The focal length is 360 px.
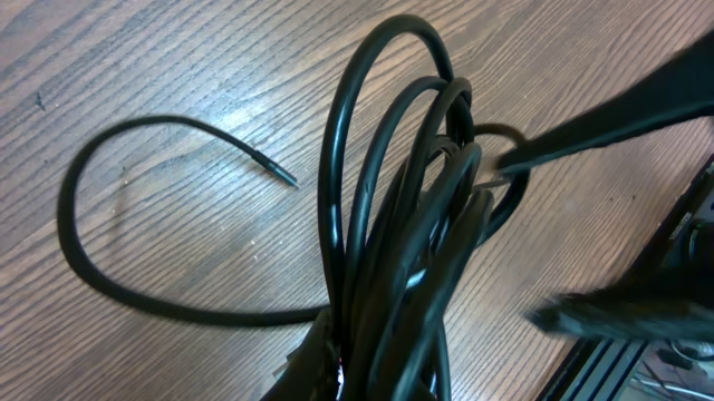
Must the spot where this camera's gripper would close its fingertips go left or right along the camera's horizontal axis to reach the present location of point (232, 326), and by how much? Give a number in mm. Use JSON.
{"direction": "left", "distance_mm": 85}

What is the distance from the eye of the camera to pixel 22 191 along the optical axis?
20.9 cm

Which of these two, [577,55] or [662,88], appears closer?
[662,88]

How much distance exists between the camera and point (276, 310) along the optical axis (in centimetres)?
25.8

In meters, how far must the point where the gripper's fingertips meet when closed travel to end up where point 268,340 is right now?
0.184

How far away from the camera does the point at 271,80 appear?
264mm

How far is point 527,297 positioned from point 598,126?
0.934 ft

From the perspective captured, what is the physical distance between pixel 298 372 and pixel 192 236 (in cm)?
20.5

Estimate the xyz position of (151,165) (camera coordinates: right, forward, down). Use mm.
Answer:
(-134, 233, -23)

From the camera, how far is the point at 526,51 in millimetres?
354

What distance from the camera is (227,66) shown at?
25.3 cm

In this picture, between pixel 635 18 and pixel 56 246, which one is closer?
pixel 56 246

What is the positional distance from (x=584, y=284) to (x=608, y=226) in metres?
0.071

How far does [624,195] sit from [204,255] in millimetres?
427

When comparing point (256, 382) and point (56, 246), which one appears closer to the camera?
point (56, 246)

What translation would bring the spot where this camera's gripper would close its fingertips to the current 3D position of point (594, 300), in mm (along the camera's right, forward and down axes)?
(65, 2, -7)

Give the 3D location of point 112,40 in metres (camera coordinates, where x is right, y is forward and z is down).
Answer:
(-0.157, 0.229, -0.103)

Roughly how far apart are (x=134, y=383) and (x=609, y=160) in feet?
1.551

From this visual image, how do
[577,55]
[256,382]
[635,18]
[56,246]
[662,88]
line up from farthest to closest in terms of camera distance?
[635,18] → [577,55] → [256,382] → [56,246] → [662,88]

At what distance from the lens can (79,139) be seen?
0.220 meters

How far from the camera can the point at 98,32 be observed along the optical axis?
226mm

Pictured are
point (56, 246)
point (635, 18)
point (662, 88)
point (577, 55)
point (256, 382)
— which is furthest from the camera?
point (635, 18)

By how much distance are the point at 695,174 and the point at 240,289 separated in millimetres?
545

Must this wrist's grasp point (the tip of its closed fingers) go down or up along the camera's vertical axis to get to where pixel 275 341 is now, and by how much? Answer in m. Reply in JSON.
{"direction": "down", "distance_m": 0.066}

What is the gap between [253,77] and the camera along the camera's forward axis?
259mm

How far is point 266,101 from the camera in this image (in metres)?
0.262

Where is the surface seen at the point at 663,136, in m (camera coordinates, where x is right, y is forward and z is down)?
(0.362, 0.425, -0.077)
